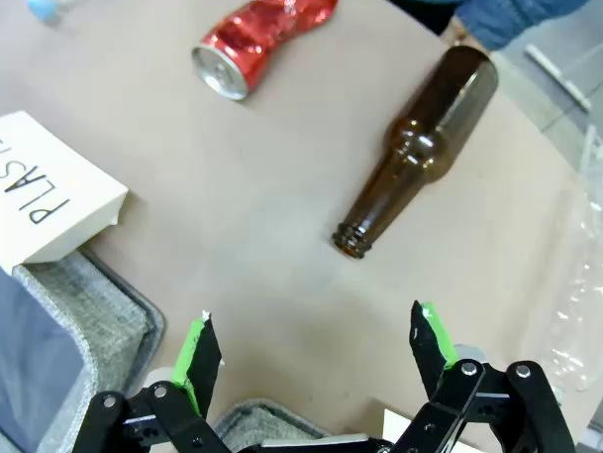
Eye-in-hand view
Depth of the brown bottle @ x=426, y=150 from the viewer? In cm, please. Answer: 22.4
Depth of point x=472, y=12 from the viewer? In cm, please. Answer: 35.8
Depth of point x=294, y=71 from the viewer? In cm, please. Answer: 27.1
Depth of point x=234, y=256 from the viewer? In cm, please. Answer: 24.8
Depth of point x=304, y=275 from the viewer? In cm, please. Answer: 25.2
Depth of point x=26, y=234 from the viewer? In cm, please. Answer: 14.5
